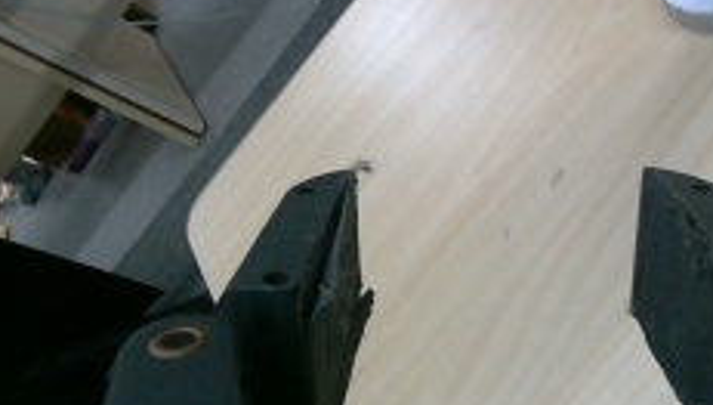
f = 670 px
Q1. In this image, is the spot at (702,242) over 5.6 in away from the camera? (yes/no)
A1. No

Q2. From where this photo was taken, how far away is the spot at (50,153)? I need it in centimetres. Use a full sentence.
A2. The z-distance from the camera to the spot at (50,153) is 244.7 cm.

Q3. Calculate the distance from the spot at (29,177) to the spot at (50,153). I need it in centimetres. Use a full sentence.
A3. The actual distance between the spot at (29,177) and the spot at (50,153) is close to 23.2 cm.

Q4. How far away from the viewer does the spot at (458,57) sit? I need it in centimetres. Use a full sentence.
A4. Along the camera's viewing axis, the spot at (458,57) is 36.1 cm out.

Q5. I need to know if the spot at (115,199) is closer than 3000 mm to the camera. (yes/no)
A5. Yes

